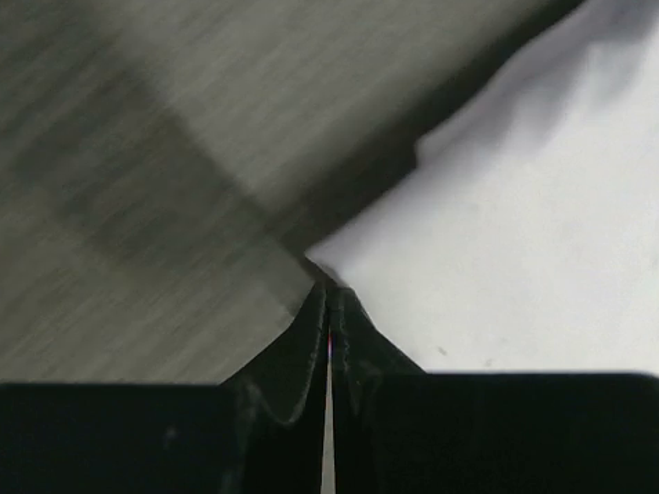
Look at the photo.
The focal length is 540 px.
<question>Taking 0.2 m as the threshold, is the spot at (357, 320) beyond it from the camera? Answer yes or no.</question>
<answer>No.</answer>
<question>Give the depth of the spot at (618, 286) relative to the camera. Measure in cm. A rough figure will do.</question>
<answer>22 cm, roughly.</answer>
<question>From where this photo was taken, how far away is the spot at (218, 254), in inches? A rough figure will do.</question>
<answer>About 7 in.</answer>
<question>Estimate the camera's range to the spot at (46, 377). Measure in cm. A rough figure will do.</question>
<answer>About 16 cm from the camera.</answer>
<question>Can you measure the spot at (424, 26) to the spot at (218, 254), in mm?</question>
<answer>Close to 92 mm.</answer>
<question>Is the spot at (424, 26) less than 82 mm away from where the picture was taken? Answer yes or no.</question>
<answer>No.</answer>
